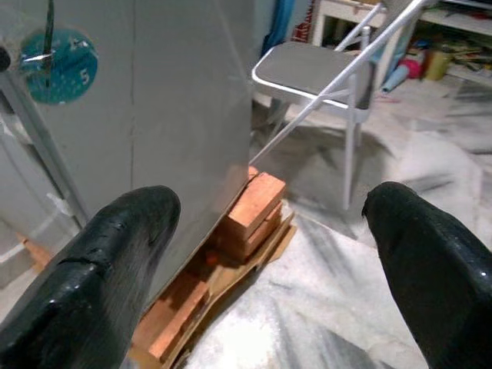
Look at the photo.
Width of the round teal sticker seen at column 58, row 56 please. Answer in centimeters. around 7.3 centimetres
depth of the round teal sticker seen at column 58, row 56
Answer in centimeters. around 28.3 centimetres
